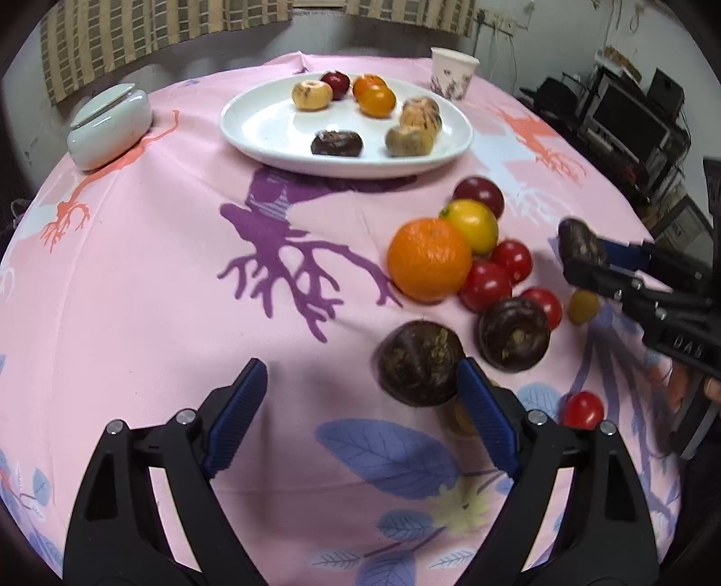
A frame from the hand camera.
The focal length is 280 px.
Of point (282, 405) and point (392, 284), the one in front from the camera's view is point (282, 405).
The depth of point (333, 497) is 10 centimeters.
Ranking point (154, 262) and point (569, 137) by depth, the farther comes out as point (569, 137).
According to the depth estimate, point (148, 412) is 10 centimeters from the camera.
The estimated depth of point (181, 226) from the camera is 17 centimeters.
